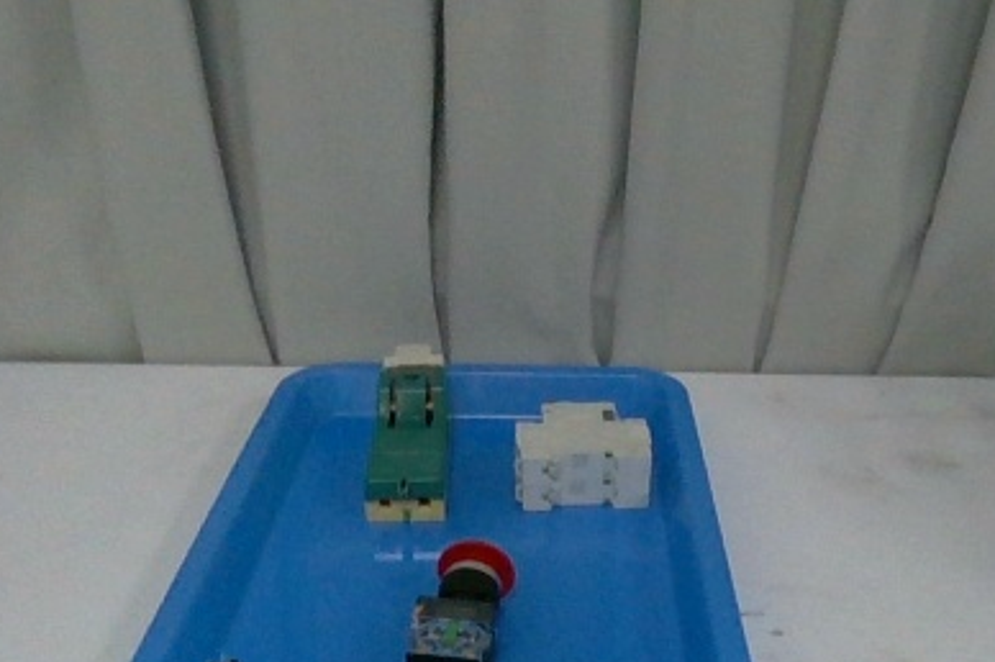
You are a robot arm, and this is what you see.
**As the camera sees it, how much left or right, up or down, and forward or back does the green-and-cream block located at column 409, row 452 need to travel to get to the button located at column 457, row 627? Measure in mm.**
42 right, 80 down, 140 back

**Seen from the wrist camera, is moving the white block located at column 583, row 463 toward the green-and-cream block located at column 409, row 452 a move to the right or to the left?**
left

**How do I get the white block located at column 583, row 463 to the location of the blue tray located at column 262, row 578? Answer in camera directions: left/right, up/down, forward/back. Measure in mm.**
169 left, 60 down, 56 back

